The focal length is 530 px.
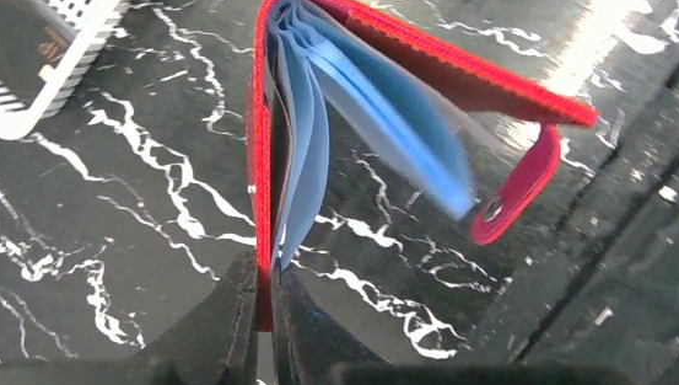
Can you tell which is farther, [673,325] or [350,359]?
[673,325]

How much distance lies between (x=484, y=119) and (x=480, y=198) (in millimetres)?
45

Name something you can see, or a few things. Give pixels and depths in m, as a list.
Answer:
- red card holder [399, 53]: 0.118 m
- dark card [12, 22]: 0.308 m

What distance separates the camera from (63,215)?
356mm

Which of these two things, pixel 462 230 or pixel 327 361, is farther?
pixel 462 230

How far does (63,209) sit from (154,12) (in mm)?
152

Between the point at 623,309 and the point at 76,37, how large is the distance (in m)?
0.361

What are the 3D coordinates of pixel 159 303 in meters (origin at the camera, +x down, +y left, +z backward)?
(0.078, 0.128, -0.361)

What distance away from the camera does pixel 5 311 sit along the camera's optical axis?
38.1cm

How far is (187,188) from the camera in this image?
0.340 meters

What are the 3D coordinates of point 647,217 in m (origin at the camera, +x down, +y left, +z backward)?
(0.014, -0.168, -0.314)

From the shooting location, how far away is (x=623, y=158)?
31.1cm

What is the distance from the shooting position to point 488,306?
332 mm

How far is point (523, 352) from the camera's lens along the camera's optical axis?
33.8cm

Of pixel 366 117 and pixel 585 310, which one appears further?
pixel 585 310

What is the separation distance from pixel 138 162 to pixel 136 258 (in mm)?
68

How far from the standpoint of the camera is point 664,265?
31.6 cm

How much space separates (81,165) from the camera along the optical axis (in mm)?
346
